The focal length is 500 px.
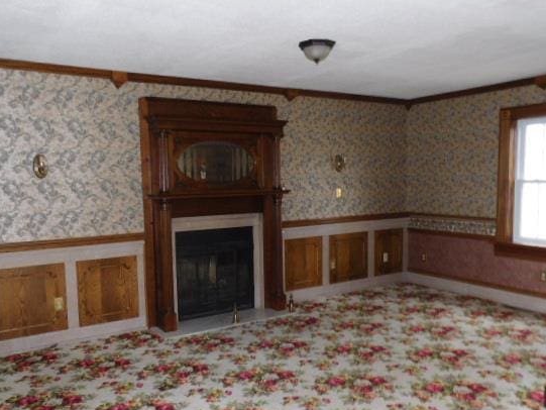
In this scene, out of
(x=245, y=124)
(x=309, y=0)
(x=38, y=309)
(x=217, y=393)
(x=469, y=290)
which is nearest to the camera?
(x=309, y=0)

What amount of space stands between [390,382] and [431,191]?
3.56 meters

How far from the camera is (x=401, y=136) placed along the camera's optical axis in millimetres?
6804

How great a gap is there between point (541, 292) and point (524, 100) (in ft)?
6.75

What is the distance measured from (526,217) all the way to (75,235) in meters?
4.73

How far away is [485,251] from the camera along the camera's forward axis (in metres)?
5.89

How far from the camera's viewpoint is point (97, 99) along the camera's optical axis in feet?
14.8

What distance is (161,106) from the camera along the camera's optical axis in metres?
4.79

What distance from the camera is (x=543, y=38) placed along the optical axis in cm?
380

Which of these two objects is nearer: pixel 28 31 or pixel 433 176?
pixel 28 31

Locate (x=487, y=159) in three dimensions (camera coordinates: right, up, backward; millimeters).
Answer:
(2484, 529, -5834)

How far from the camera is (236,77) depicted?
496 cm

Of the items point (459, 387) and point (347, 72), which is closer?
point (459, 387)

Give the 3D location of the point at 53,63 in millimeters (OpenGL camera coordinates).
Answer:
(-1852, 1198, -4161)

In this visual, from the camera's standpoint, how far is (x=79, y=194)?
4.46 meters

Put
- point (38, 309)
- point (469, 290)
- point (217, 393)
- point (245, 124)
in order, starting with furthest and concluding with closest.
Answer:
point (469, 290)
point (245, 124)
point (38, 309)
point (217, 393)

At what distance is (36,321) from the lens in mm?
4308

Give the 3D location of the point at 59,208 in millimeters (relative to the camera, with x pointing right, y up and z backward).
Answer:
(-1914, -32, -4368)

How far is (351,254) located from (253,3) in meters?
4.09

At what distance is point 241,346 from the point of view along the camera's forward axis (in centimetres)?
434

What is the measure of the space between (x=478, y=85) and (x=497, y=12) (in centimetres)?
277

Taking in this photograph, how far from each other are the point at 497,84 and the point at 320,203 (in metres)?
2.37

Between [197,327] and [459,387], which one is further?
[197,327]
